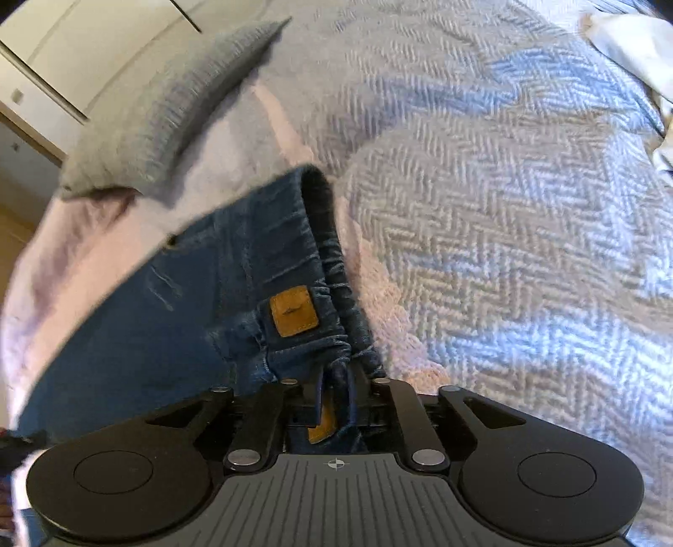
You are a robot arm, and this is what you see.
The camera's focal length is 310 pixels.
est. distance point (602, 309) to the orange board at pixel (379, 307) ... No orange board in this image
